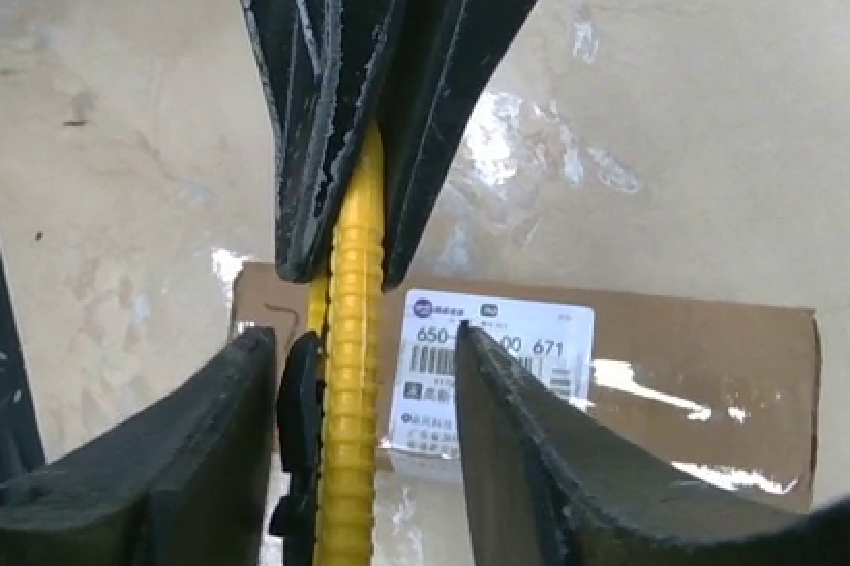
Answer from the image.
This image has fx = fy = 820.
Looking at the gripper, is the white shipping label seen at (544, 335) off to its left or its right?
right
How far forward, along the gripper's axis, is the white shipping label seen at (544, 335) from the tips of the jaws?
9.7 cm
